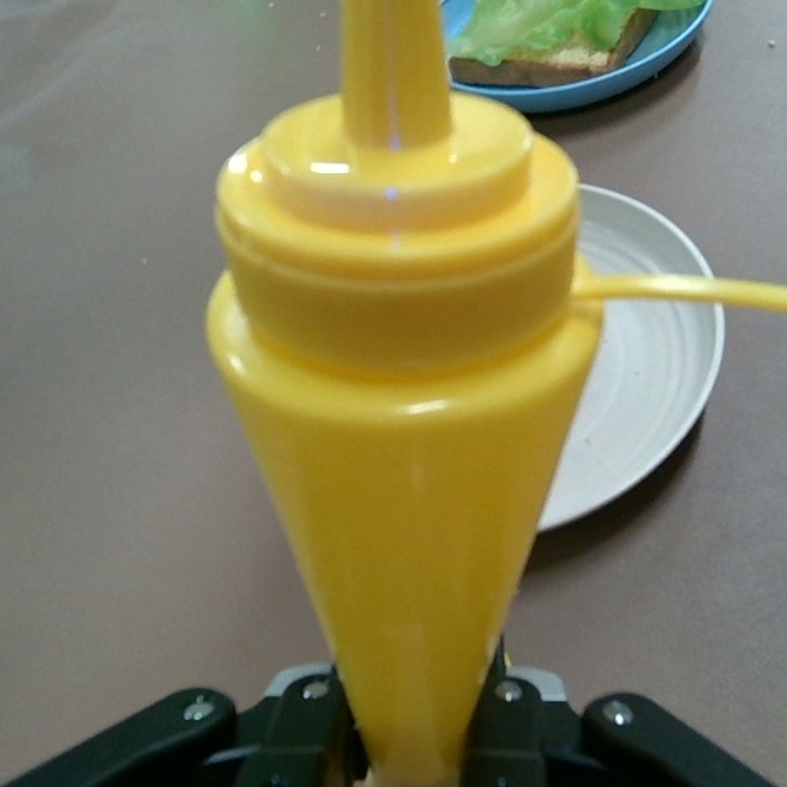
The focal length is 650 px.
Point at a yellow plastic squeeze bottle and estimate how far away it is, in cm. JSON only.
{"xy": [401, 340], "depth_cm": 6.6}
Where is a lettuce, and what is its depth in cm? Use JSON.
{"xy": [507, 26], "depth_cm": 41.5}
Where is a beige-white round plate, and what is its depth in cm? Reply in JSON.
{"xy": [660, 352], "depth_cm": 27.4}
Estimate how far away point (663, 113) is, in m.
0.38
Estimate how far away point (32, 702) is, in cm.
25.4
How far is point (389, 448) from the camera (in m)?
0.07
